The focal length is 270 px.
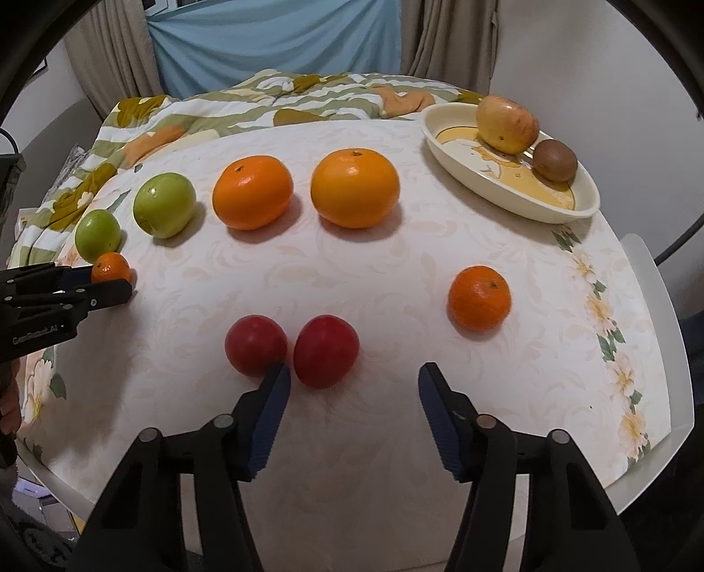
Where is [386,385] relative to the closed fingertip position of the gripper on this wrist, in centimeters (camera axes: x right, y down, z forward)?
(1.6, 0.6, 0.1)

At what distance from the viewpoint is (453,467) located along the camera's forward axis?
6.5 cm

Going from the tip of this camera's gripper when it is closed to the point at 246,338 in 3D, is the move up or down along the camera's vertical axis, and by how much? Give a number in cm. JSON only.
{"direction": "up", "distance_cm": 1.9}

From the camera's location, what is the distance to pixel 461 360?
0.444 ft

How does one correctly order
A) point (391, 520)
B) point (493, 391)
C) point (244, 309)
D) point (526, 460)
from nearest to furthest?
point (526, 460) < point (391, 520) < point (493, 391) < point (244, 309)

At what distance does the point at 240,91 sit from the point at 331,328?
1.054 meters

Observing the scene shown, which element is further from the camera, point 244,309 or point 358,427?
point 244,309

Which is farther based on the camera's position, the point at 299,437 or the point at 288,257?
the point at 288,257

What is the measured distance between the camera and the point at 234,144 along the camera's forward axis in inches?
9.98

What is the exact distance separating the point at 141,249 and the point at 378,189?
20.4 centimetres

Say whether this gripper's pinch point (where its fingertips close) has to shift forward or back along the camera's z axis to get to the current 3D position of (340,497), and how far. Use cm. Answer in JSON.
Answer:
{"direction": "back", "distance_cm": 2.7}

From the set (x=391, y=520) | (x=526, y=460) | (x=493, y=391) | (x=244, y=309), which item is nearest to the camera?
(x=526, y=460)

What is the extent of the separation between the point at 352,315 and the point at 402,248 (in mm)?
58

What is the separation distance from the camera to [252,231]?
182 millimetres

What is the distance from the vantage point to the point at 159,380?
0.423 ft

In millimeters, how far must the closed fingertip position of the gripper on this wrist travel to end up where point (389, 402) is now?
22

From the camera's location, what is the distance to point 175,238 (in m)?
0.184

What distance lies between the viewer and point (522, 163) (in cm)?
22.4

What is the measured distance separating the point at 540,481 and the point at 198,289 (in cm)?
20.0

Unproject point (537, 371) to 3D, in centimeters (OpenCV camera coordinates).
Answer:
(10.9, 4.2, 12.9)

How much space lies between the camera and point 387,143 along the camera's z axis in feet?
0.786

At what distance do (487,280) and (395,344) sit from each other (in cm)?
5.9

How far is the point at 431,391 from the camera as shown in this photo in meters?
0.095

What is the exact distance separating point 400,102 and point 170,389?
880mm

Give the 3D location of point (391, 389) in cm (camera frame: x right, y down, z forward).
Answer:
(2.0, 4.4, 12.9)

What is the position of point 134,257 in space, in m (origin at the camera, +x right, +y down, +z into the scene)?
(-0.190, -0.038, 0.177)
